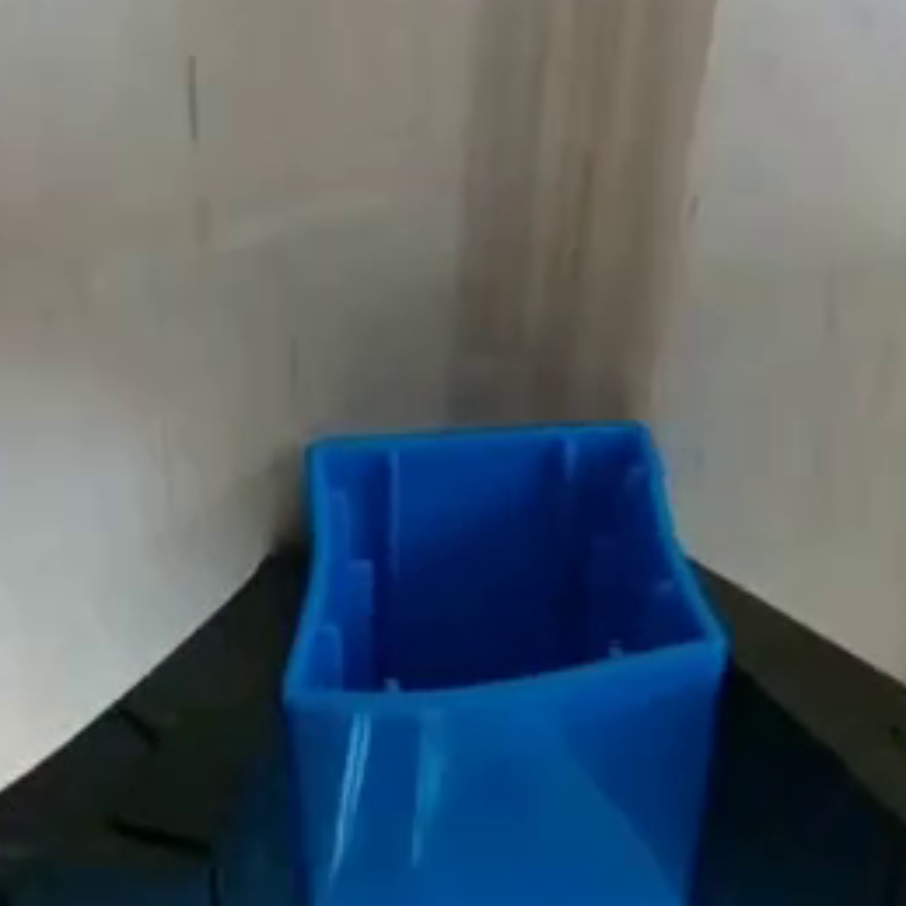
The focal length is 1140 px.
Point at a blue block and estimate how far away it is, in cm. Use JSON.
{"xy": [473, 795], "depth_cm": 7.7}
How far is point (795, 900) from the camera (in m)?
0.07
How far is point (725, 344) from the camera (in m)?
0.10
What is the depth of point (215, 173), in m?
0.09
